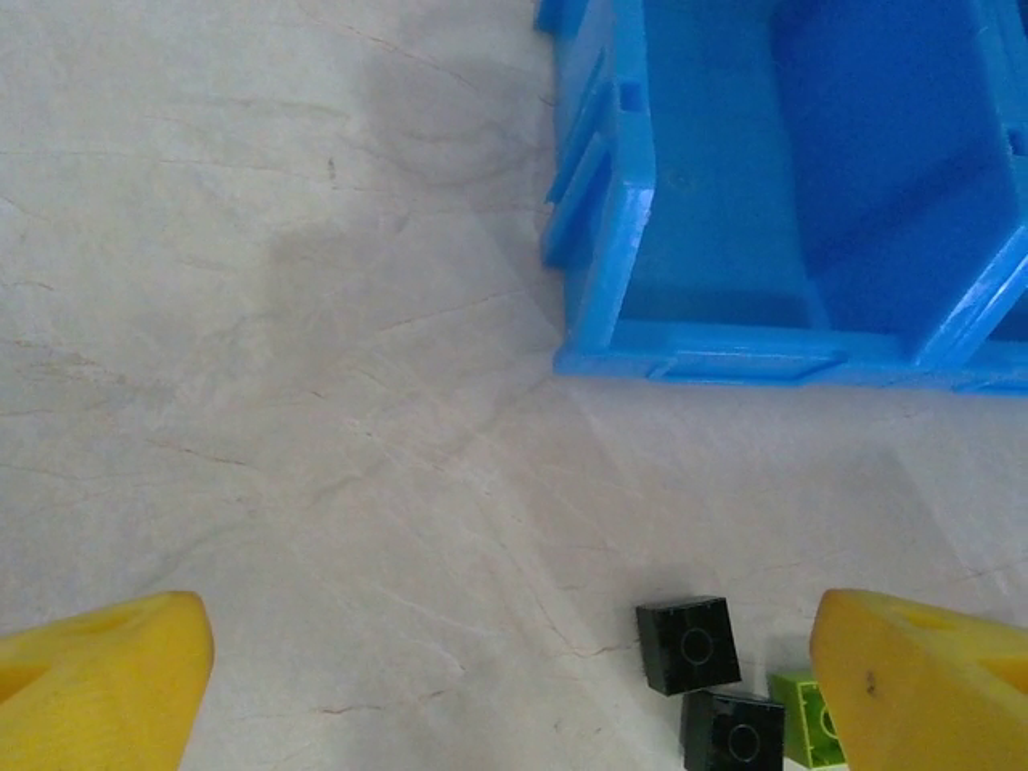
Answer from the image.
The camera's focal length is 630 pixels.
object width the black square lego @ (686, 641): 0.035 m
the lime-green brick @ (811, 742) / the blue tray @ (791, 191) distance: 0.260 m
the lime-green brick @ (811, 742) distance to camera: 0.245 m
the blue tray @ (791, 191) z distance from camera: 0.331 m
